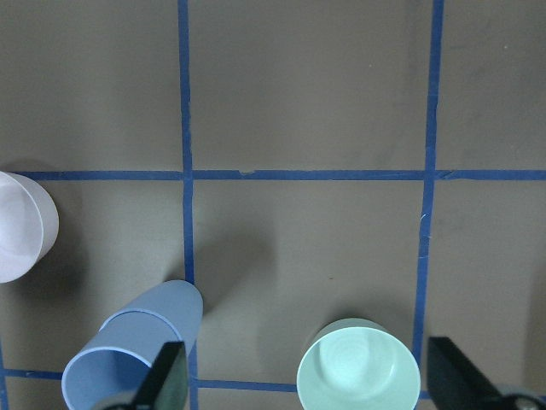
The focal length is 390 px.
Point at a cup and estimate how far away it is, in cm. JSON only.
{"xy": [355, 366], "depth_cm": 42.8}
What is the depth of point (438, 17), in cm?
36.7
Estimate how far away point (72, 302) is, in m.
0.447
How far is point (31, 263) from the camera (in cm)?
41.0
